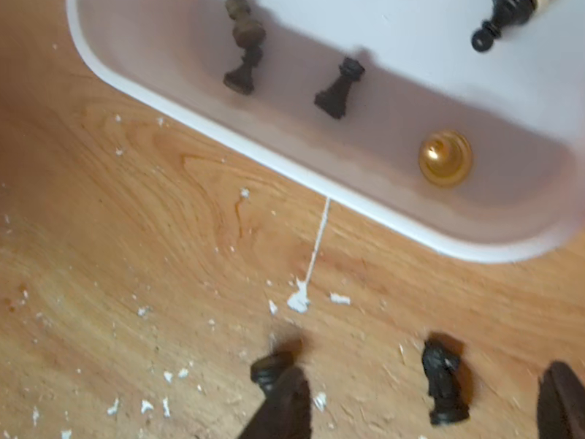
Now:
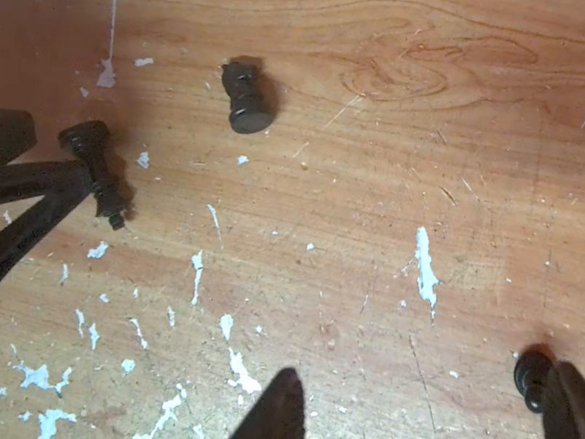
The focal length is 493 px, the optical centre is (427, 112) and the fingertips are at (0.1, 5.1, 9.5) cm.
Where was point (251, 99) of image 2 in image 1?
[452, 398]
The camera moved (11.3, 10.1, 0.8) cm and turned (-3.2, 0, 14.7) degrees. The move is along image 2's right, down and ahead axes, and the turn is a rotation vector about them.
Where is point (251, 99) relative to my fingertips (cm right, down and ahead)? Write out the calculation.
Match in image 1: (452, 398)
Lens distortion: small
Corrected for the turn = (452, 398) rotated by (3.2, 0, -14.7) degrees = (517, 348)
Disparity in x = 517 - 251 = 266 px
Pixels from centre = 517 - 427 = 90 px
Depth = (focal length * move right - pixels from centre * move ahead) / disparity = (493 * 11.3 - 90 * 0.8) / 266 = (5570.9 - 72) / 266 = 5498.9 / 266 = 20.7 cm
Right of the camera = (x - centre x) * depth / focal length = (251 - 427) * 20.7 / 493 = -7.4 cm
Down from the camera = (y - centre y) * depth / focal length = (99 - 112) * 20.7 / 493 = -0.5 cm
Offset = (right, down, depth) - fingertips = (-7.4, -0.5, 20.7) - (0.1, 5.1, 9.5) = (-7.5, -5.6, 11.2) cm
Would closing now pinch that exact spot? no
